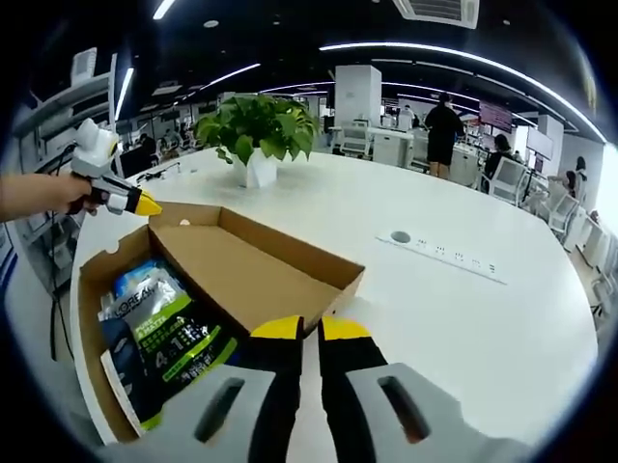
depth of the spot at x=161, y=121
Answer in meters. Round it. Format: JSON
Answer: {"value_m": 4.32}
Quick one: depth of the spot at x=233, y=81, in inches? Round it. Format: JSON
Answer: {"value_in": 189}
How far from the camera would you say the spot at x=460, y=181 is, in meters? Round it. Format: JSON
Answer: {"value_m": 2.13}
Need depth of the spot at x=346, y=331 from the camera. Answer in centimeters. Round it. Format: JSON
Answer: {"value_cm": 9}
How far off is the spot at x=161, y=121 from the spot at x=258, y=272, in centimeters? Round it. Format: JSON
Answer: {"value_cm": 687}
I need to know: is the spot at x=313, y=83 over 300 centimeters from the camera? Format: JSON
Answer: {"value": true}
